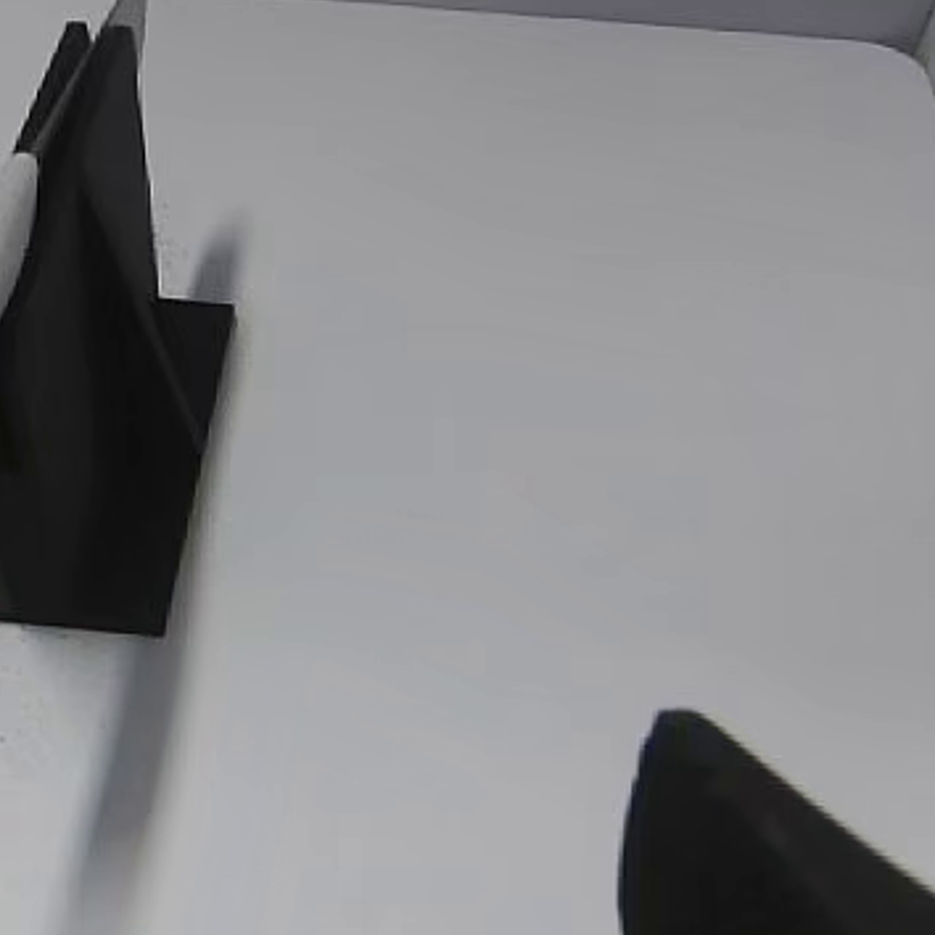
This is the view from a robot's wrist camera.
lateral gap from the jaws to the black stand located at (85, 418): left 6 cm
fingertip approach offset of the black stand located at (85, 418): 28 cm
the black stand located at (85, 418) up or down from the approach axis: down
